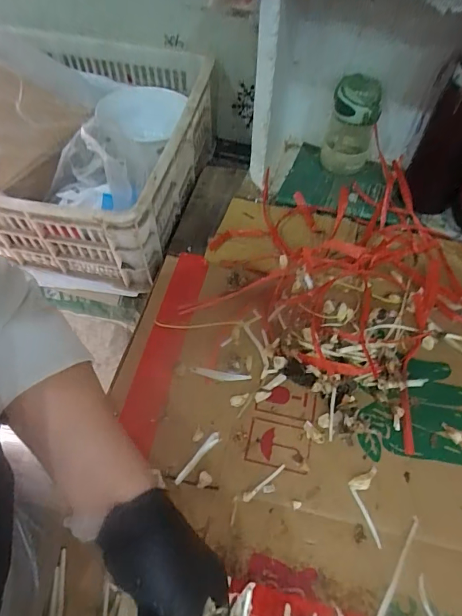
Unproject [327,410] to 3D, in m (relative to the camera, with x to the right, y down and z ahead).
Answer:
(0.117, 0.124, 0.513)

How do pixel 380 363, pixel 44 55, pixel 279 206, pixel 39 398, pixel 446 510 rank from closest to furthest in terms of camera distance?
pixel 39 398 → pixel 446 510 → pixel 380 363 → pixel 279 206 → pixel 44 55

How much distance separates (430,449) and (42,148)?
684mm

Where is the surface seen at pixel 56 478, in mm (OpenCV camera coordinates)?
(-137, 133, 333)

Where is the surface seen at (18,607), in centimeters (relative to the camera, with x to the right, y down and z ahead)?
(-17.6, 24.8, 35.3)

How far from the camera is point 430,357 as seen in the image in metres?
0.559

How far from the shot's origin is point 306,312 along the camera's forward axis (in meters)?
0.588

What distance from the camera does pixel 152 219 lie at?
0.618 meters

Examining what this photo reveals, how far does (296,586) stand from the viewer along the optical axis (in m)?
0.418

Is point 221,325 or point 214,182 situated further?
point 214,182

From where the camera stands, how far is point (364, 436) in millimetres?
498

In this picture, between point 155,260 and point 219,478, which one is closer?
point 219,478

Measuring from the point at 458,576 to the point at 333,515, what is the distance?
0.129m

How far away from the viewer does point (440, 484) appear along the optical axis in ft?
1.551

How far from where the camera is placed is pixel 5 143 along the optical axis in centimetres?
64.1

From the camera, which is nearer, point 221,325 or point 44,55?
point 221,325

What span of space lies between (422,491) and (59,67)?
3.136ft

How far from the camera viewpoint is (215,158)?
98.8 cm

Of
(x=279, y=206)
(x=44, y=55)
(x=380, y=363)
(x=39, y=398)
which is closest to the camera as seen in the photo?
(x=39, y=398)

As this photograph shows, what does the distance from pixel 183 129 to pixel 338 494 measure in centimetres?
59.1

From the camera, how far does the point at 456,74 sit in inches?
22.98

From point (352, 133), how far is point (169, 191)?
1.303 feet

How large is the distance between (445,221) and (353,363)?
14.25 inches
